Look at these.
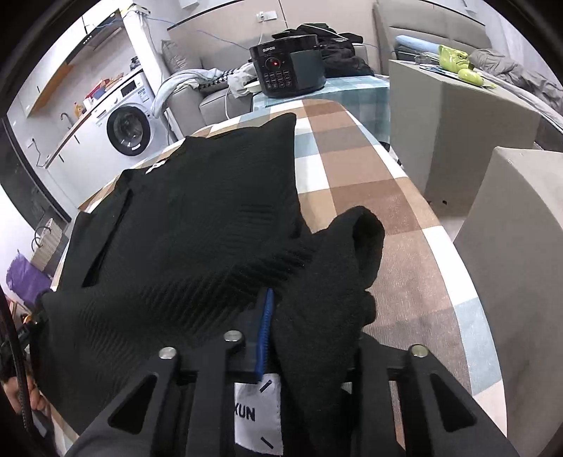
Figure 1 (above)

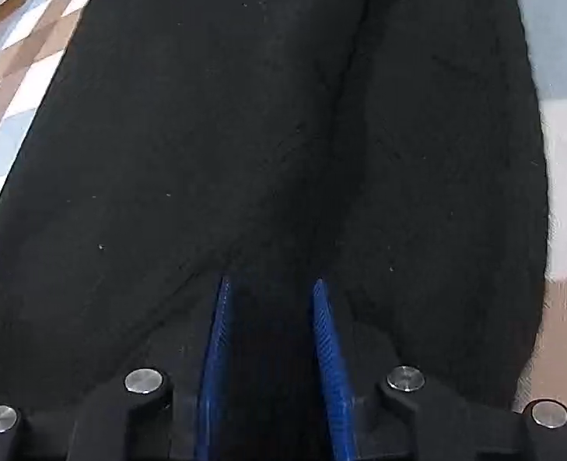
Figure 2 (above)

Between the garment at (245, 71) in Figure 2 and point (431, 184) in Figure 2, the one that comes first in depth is point (431, 184) in Figure 2.
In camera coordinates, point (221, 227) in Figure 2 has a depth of 0.146 m.
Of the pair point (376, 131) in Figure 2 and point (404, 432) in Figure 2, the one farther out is point (376, 131) in Figure 2.
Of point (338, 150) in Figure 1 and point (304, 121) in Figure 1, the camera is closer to point (338, 150) in Figure 1.
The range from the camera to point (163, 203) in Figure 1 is 0.260 m.
